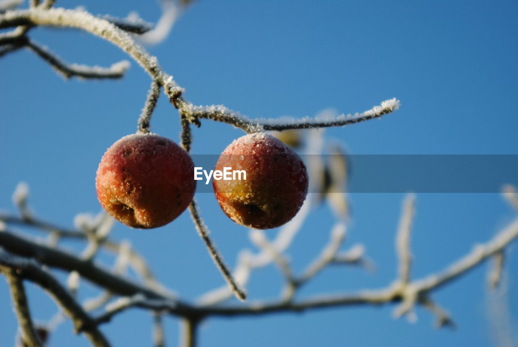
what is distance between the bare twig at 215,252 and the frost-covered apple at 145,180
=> Looks like 51mm.
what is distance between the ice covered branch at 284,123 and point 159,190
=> Looks like 66mm.
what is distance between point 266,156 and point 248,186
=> Looks like 17mm.
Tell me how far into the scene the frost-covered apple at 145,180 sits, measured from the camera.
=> 319mm.
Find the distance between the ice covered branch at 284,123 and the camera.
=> 312mm or so.
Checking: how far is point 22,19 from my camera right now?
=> It's roughly 347mm from the lens.
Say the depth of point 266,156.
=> 318mm from the camera.
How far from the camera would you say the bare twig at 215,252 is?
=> Roughly 336mm.
